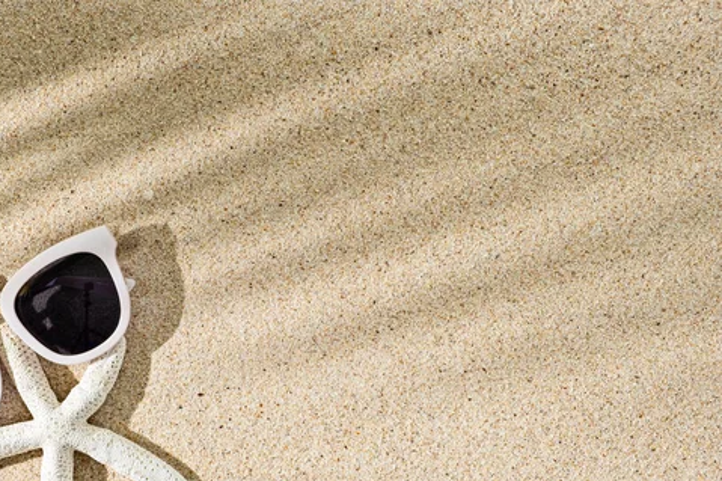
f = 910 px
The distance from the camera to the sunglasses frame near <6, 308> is 18.0 inches.
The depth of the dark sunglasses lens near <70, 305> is 18.1 inches.
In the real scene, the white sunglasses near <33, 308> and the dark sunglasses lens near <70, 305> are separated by 0.7 inches, point to point.
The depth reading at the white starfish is 18.1 inches.
